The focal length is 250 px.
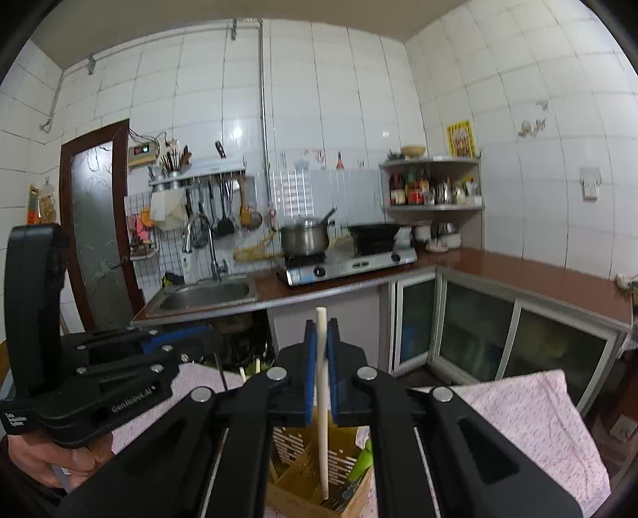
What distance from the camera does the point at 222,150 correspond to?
51.17 inches

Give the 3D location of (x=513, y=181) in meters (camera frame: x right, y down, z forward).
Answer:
(1.222, -0.511, 1.124)

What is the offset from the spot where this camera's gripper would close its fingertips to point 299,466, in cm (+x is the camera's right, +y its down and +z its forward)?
(-2.3, 18.9, 7.2)

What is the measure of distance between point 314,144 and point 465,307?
53.50 inches

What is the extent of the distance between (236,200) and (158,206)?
0.469 metres

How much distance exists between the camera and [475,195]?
4.592 ft

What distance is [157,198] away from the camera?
109.1 cm

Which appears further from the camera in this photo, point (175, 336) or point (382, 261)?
point (382, 261)

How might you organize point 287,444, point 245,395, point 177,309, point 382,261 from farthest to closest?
point 382,261
point 177,309
point 287,444
point 245,395

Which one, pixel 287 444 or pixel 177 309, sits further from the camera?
pixel 177 309

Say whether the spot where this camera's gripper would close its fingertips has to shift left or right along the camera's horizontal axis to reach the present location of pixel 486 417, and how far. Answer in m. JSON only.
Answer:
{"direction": "right", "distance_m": 0.292}

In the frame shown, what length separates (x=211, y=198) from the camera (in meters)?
1.260

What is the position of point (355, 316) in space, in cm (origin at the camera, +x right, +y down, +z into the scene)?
(18.2, 27.4, 120.5)

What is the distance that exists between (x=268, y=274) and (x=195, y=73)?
1470 millimetres

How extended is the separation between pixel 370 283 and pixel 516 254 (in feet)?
3.455

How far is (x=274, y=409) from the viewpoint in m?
0.065

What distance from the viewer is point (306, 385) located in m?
0.074

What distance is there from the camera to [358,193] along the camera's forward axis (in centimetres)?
166.4

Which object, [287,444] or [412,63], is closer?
[287,444]

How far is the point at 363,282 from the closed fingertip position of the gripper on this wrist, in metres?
0.994

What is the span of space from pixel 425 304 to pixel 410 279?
213 millimetres

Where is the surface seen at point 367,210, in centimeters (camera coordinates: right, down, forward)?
(34.4, -37.3, 171.1)

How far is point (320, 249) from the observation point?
1.211 m

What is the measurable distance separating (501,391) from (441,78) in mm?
2128

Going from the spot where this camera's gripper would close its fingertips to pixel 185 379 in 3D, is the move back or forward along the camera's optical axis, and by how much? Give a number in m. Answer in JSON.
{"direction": "forward", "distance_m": 0.349}

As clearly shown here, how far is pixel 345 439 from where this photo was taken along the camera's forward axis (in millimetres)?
195

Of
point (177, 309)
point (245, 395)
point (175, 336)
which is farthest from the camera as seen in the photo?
point (177, 309)
